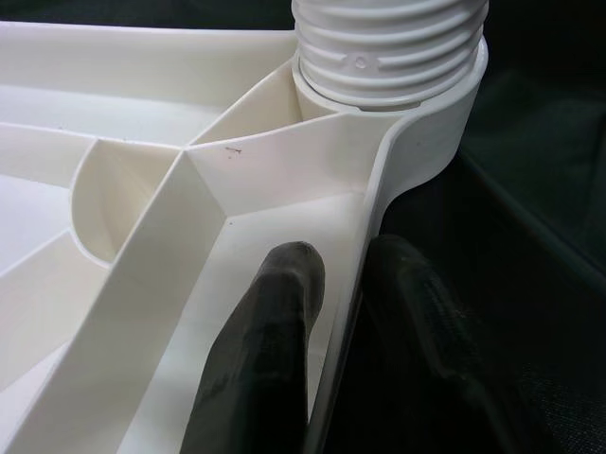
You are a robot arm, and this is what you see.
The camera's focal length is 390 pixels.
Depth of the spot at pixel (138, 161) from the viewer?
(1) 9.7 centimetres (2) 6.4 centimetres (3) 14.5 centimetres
3
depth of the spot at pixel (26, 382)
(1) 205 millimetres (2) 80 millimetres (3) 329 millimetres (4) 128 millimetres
4
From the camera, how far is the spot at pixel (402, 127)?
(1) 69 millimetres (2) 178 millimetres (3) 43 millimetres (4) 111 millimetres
4
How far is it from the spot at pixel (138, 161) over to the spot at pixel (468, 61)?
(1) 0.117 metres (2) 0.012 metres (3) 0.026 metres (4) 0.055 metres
1
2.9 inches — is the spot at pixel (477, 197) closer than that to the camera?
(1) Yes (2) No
2
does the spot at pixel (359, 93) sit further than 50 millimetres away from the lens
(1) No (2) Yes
2
